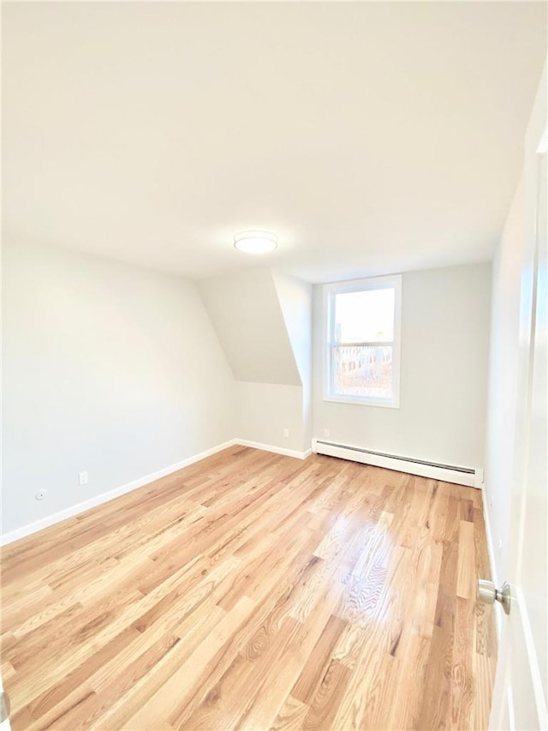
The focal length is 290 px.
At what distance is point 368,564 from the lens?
6.46ft

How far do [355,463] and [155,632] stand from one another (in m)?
2.69

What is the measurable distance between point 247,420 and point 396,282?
2.70 metres

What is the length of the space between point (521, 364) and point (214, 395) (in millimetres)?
3585

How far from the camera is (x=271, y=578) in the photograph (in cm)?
184

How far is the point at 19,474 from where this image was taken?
2.24 meters

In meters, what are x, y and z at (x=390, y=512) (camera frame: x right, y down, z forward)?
(1.04, 1.30, 2.57)

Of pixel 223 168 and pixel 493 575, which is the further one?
pixel 493 575

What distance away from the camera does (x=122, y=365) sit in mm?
2916

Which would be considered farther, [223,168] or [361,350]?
[361,350]

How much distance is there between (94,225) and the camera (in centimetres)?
200

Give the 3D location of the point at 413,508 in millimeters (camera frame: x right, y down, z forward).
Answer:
(1257, 1292, 2607)

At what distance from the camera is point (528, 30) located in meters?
0.75

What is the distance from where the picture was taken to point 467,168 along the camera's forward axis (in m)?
1.34

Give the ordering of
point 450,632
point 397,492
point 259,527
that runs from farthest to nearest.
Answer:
point 397,492
point 259,527
point 450,632

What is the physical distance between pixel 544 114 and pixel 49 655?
2.59 m

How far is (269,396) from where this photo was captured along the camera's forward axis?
4086 millimetres

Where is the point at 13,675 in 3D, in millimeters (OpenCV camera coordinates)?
(-1176, 1398, 1302)

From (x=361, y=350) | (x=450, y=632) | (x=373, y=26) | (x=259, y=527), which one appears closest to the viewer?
(x=373, y=26)

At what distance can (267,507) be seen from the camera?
8.73 ft

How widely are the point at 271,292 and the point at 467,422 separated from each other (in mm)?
2454

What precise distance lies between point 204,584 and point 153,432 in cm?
179

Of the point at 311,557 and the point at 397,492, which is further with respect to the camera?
the point at 397,492
